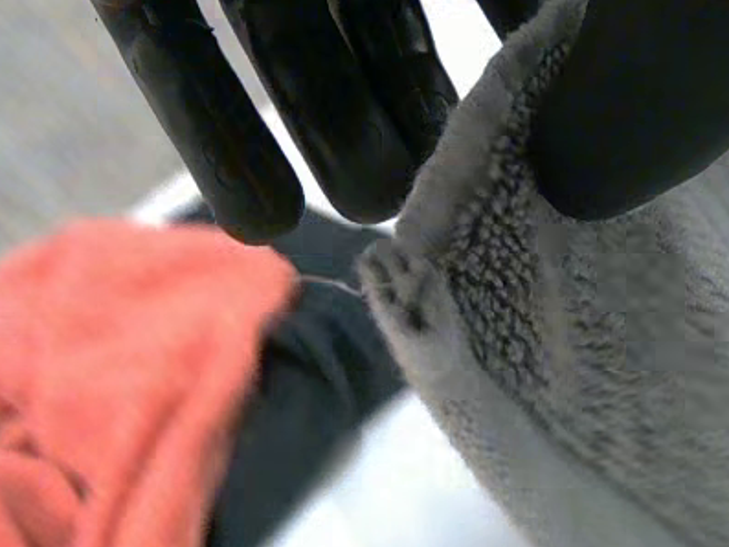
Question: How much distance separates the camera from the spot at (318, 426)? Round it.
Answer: 35 centimetres

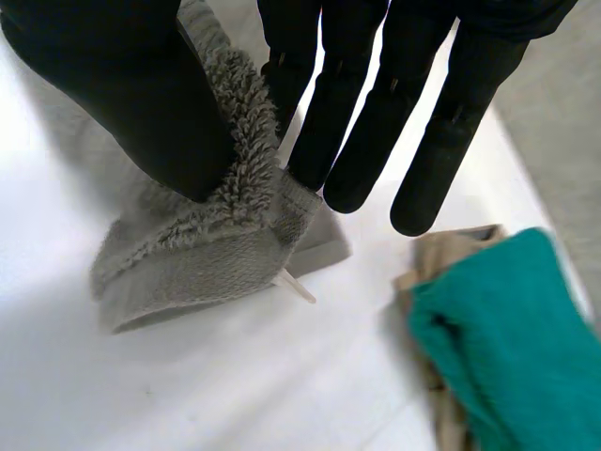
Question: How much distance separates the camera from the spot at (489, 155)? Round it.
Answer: 58 centimetres

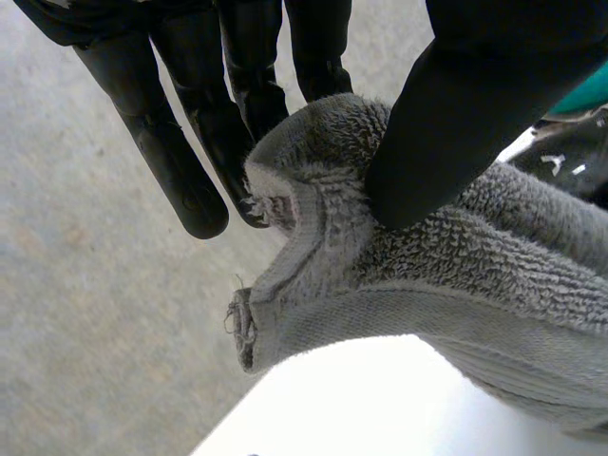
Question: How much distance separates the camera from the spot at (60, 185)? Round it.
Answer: 58 centimetres

